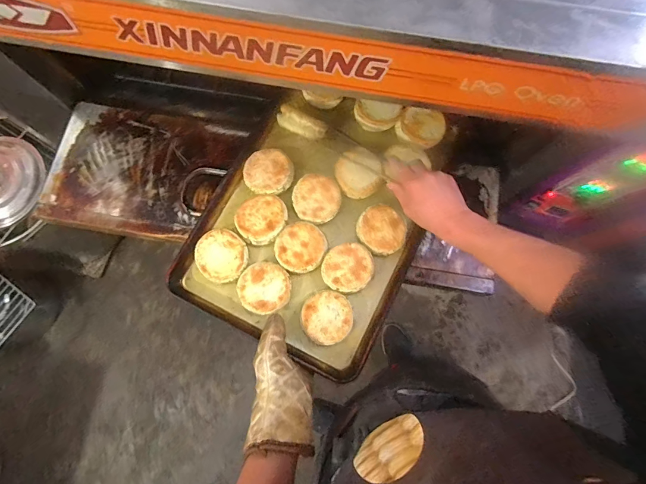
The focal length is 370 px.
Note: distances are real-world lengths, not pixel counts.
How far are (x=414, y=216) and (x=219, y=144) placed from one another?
1.478ft

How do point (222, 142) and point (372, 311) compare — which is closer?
point (372, 311)

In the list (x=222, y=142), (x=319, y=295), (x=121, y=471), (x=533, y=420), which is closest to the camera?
(x=533, y=420)

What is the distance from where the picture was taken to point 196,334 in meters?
1.60

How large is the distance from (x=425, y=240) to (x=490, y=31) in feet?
1.40

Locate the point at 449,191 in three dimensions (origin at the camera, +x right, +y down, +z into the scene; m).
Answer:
(0.200, -0.079, 0.575)

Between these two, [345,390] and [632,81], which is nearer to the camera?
[632,81]

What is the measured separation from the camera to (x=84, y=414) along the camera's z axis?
1533 mm

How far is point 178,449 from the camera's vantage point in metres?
1.50

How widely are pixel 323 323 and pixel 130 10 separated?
54.3cm

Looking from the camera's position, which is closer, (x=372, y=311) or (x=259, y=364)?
(x=259, y=364)

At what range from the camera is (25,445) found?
149.4 centimetres

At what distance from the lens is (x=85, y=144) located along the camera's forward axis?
0.81m

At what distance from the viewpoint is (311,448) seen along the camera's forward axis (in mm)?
555

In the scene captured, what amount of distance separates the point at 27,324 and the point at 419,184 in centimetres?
178.0

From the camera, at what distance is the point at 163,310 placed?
1610 millimetres

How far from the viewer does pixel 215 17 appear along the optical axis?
417 mm

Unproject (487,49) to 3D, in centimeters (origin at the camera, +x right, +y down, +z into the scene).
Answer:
(17.6, -20.7, 39.2)

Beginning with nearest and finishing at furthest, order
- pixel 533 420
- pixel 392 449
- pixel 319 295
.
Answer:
pixel 533 420, pixel 392 449, pixel 319 295

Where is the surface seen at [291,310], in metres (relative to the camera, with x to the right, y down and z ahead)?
(-0.063, 0.136, 0.724)

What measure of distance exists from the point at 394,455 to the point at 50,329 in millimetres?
1781

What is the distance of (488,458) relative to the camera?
0.946 ft

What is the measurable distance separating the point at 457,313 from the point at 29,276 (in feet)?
6.15
